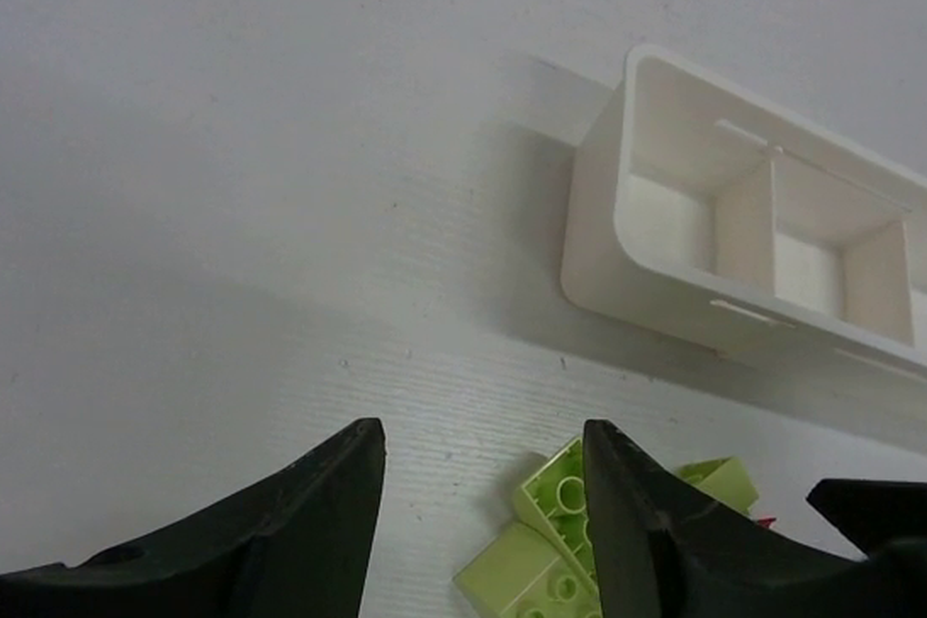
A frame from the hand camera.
Q: Which way, right or left, is the correct direction to pan the camera to centre the white tray at pixel 735,231?
A: right
Q: In a right-to-left scan of the image, is the white tray at pixel 735,231 met after or before the midpoint?
A: before
